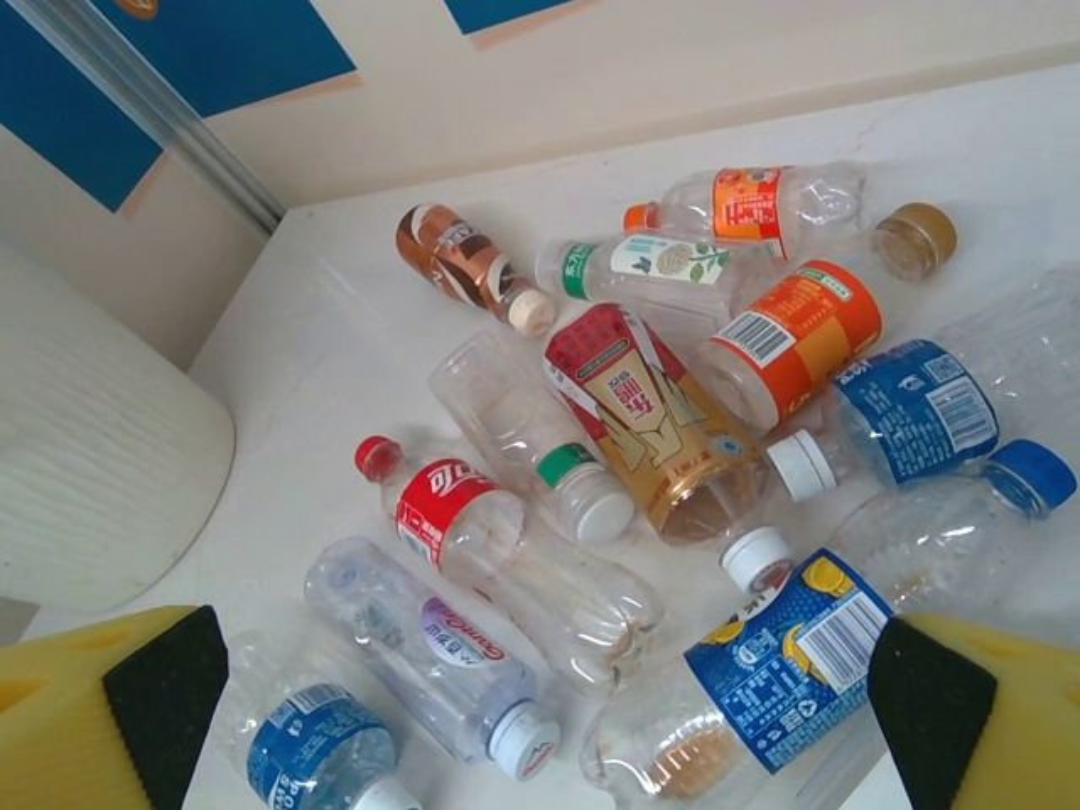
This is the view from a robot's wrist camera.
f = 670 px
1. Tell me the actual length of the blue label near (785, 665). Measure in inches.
3.0 inches.
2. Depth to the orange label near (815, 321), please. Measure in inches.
13.2 inches.
